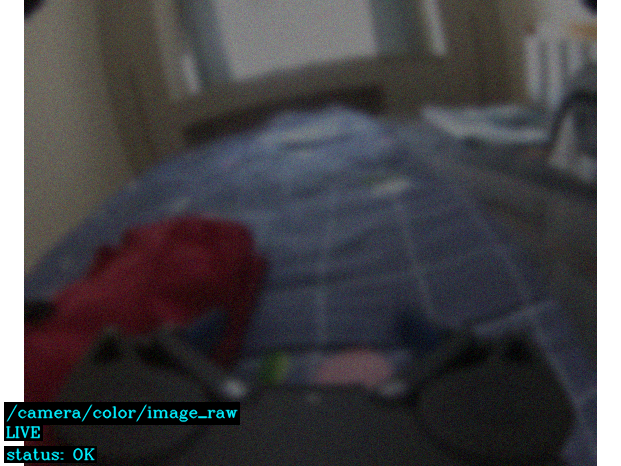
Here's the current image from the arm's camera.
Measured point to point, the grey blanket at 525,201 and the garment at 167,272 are 0.426 meters apart.
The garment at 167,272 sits 0.163 meters from the camera.
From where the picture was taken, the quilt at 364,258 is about 0.201 meters away.
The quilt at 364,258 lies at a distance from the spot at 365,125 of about 0.525 meters.
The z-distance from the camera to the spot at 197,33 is 1.464 meters.
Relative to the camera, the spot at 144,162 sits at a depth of 1.633 meters.
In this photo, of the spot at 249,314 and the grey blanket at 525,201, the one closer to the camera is the spot at 249,314.
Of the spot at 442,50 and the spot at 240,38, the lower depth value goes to the spot at 442,50.
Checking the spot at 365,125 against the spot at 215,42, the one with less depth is the spot at 365,125.
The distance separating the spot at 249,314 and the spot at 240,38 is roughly 2.369 meters.
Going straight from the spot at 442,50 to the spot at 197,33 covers 1.833 meters.
